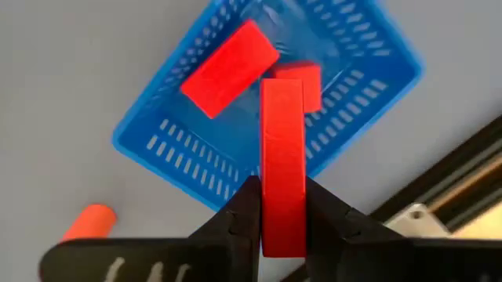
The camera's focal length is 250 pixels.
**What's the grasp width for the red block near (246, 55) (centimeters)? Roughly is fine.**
3 cm.

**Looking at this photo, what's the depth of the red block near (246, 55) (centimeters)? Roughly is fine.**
15 cm.

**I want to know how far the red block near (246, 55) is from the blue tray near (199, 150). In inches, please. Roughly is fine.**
3 in.

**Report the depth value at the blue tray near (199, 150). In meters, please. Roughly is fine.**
0.20 m.

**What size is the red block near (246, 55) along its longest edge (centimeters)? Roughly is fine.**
6 cm.

